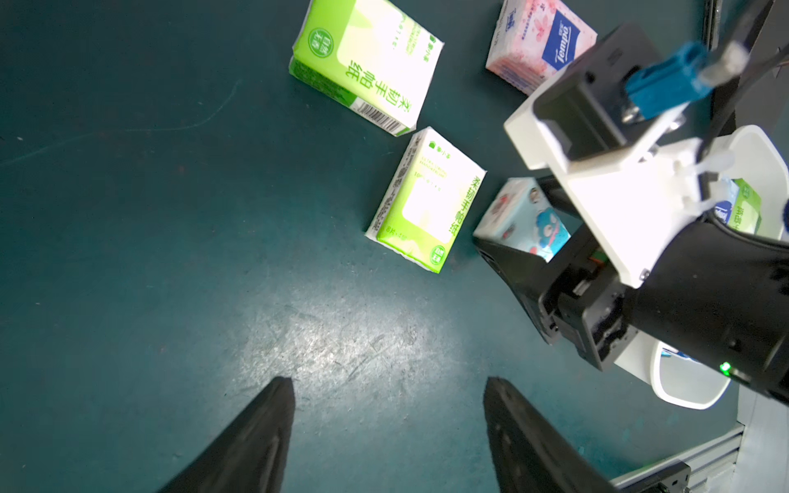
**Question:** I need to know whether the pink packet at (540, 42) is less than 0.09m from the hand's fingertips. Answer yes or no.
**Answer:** No.

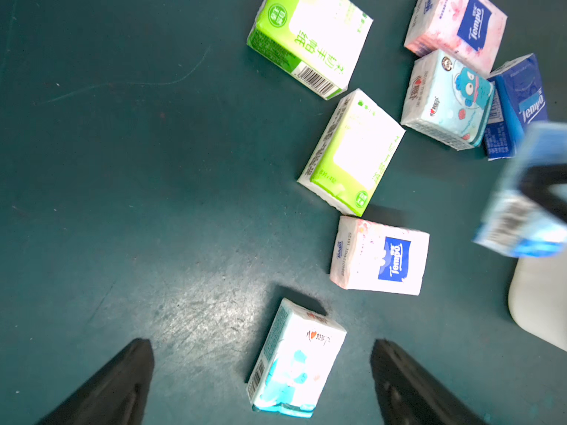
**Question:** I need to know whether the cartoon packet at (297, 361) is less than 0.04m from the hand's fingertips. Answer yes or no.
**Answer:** No.

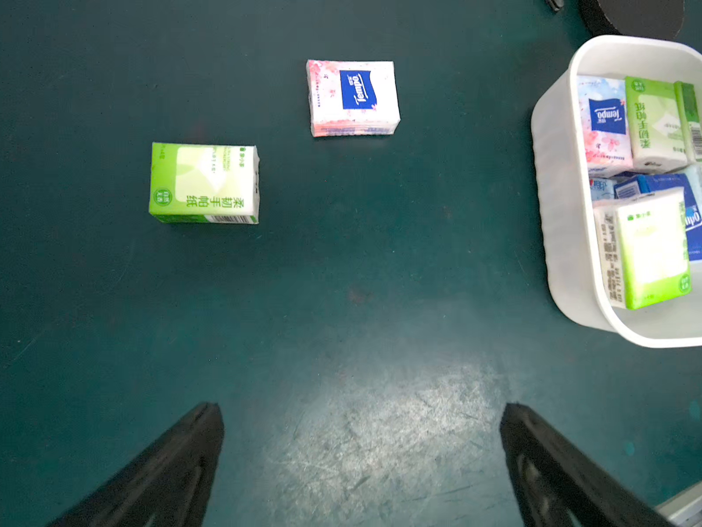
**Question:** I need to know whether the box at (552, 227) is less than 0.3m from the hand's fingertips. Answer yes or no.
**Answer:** Yes.

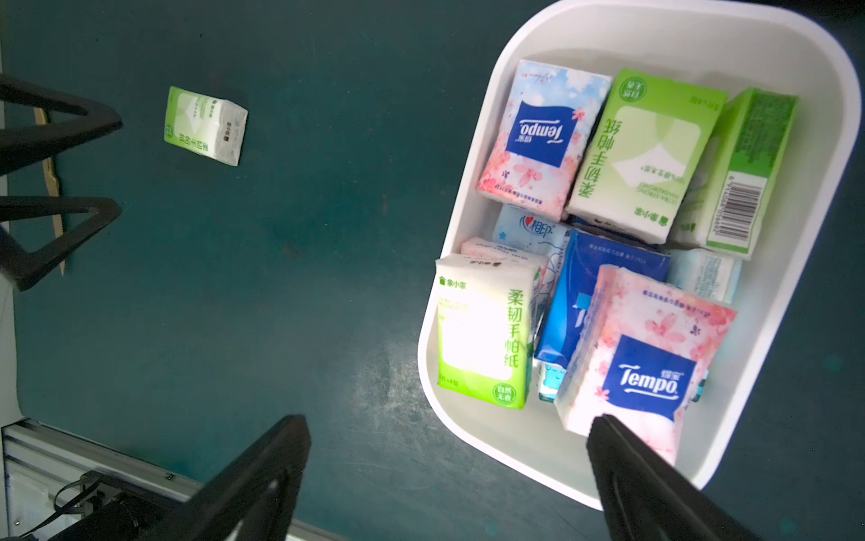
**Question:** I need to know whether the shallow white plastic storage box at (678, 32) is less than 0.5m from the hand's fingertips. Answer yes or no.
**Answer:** Yes.

